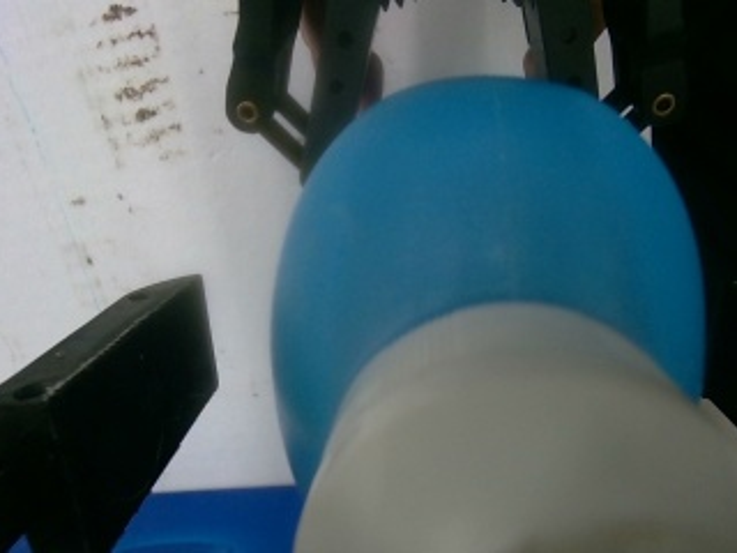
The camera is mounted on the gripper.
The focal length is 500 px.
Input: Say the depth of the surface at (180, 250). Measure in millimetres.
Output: 272 millimeters
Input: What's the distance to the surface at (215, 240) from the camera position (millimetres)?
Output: 268 millimeters
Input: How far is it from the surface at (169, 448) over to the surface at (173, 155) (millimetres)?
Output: 205 millimeters
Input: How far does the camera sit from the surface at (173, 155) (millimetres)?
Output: 258 millimeters
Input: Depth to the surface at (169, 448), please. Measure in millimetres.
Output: 85 millimeters
